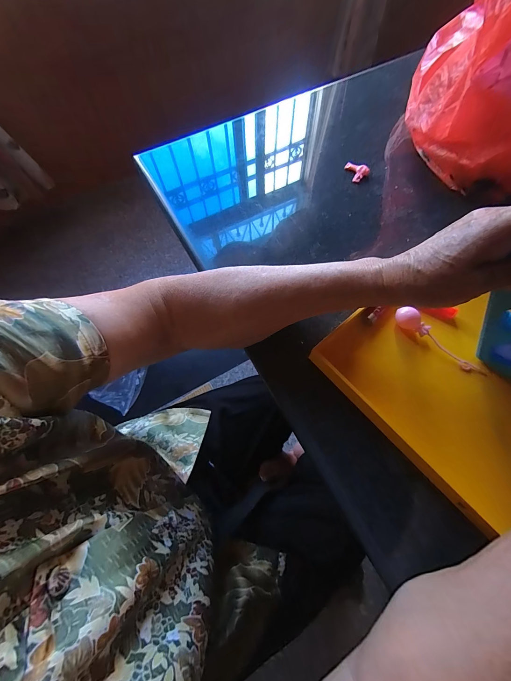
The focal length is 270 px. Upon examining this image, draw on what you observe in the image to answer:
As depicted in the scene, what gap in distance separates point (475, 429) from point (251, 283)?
0.247 metres

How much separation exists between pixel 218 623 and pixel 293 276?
41.3cm

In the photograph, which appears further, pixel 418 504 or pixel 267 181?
pixel 267 181

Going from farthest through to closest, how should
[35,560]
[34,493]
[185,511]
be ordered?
[185,511]
[34,493]
[35,560]

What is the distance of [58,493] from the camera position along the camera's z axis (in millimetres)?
196

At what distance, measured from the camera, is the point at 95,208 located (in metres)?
1.380

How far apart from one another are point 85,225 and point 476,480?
1.731 m

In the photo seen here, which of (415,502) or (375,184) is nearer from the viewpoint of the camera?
(415,502)

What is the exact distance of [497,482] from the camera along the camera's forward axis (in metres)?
0.225

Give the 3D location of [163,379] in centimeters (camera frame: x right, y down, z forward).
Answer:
(-36.6, 15.4, 108.1)

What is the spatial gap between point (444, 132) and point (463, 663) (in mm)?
475

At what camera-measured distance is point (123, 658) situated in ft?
0.536

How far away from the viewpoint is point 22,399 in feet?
0.570

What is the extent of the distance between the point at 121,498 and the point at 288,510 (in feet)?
0.983

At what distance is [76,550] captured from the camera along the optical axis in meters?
0.180

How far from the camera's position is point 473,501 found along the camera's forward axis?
0.216m

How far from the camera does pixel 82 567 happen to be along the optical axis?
0.175 meters

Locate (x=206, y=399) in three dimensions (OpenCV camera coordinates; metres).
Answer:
(-0.091, 0.110, 0.505)

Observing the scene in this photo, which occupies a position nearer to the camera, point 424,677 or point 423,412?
point 424,677

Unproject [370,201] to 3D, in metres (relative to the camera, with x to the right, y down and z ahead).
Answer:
(0.159, -0.193, 0.375)

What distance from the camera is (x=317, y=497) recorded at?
0.478 m

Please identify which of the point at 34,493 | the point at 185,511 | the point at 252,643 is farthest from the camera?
the point at 252,643

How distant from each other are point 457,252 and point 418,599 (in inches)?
9.58
